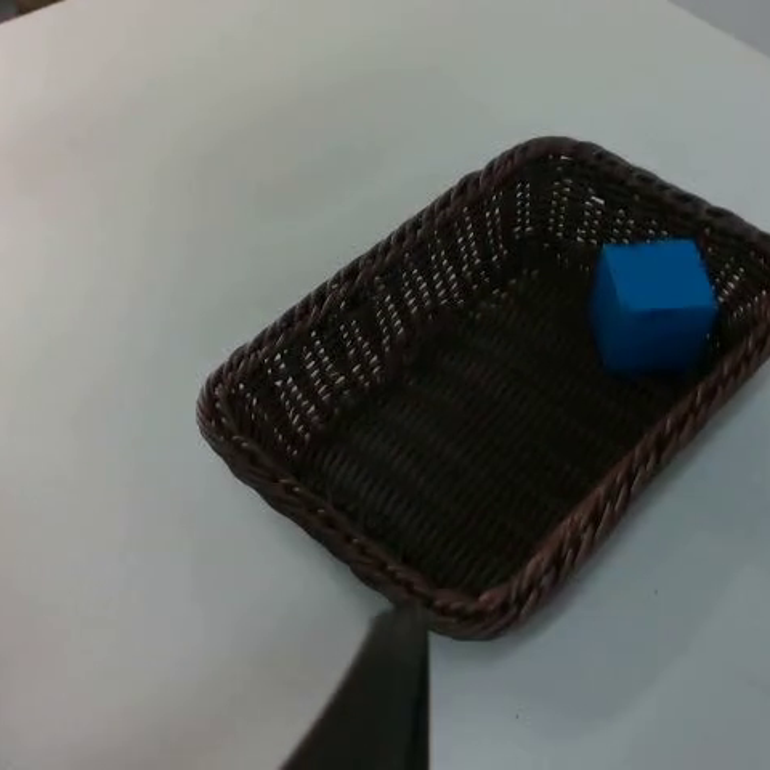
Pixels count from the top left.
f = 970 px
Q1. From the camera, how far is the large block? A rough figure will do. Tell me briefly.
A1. About 50 cm.

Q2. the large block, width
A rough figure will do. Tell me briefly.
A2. About 7 cm across.

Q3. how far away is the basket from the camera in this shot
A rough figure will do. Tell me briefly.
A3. I'd say 50 cm.

